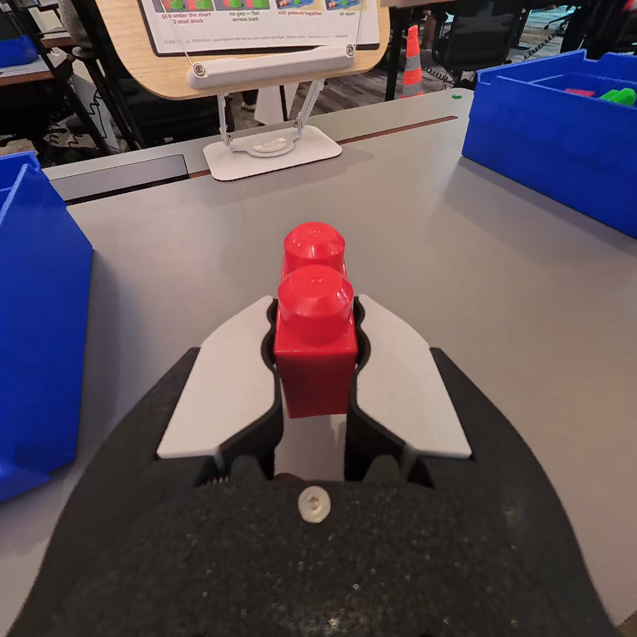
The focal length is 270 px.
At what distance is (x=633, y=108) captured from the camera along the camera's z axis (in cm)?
24.7

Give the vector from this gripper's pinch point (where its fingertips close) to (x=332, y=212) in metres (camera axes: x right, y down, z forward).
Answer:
(0.020, -0.129, 0.208)

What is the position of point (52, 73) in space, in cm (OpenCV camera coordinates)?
(-131.4, -121.1, 131.9)

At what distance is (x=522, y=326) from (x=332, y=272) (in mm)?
216

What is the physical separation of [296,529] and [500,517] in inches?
1.52

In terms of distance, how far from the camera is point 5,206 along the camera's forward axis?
19.1cm

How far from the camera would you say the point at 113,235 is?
345mm

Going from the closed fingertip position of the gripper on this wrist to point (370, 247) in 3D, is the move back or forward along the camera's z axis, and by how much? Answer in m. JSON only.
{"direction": "forward", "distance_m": 0.160}

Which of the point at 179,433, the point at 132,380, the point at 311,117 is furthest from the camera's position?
the point at 311,117

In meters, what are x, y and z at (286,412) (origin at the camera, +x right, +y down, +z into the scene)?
(-0.023, 0.068, 0.192)

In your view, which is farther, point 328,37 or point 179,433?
point 328,37

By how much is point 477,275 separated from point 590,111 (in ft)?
0.676

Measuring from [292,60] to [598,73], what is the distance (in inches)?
17.94

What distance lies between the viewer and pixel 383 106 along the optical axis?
61.2 cm

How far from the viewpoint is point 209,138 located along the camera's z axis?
546mm

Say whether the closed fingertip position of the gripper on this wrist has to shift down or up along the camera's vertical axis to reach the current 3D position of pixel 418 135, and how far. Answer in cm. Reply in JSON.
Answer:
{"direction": "up", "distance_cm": 33.0}

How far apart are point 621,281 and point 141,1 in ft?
1.840

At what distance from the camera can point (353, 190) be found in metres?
0.384

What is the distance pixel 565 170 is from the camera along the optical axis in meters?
0.315

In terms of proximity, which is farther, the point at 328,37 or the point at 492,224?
the point at 328,37

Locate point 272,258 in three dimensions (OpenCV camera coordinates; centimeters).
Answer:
(-5.2, -6.7, 30.0)

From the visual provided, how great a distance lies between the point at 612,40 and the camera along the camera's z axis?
7.529 ft

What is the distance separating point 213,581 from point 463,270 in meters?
0.299

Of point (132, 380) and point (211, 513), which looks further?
point (132, 380)

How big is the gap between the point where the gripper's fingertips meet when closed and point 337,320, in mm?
53

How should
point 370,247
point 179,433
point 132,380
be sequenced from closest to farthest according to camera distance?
point 179,433 < point 132,380 < point 370,247

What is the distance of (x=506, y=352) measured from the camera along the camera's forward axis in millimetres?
214
